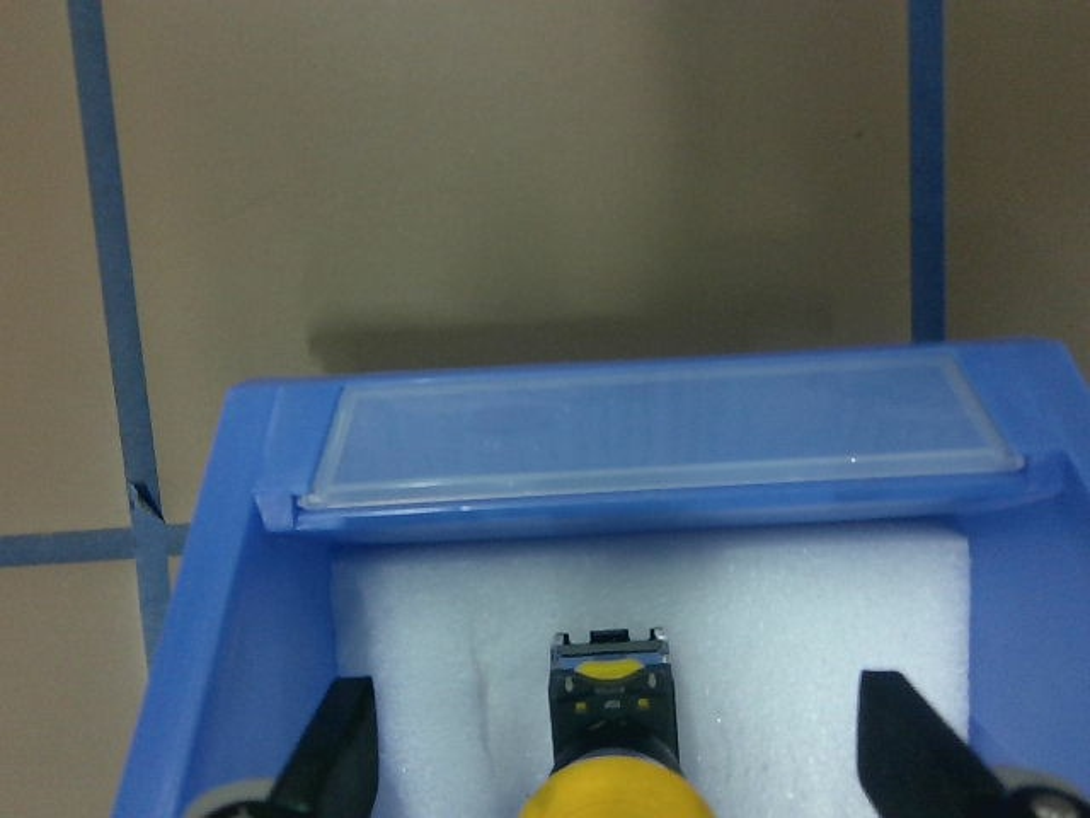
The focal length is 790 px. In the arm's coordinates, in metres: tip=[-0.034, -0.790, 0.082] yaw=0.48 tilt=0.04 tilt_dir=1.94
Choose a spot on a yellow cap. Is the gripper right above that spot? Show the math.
Yellow cap: at (607, 784)
Spot straight below the gripper: (611, 695)
Offset right in the picture ≈ -0.002 m
Offset up in the picture ≈ -0.004 m
Picture right, in the arm's axes = (cos(yaw), sin(yaw)) = (cos(0.48), sin(0.48)) = (0.887, 0.462)
Picture up, in the arm's axes = (-sin(yaw), cos(yaw)) = (-0.462, 0.887)
Move = offset right × picture right + offset up × picture up = -0.002 × (0.887, 0.462) + (-0.004) × (-0.462, 0.887) = (0.000, -0.004) m
Target = tip + move = (-0.034, -0.790) + (0.000, -0.004) = (-0.034, -0.794) m
Distance to move = √(0.000² + (-0.004)²) = 0.004 m
Lined up (within 0.02 m)? 0.004 < 0.02, so yes
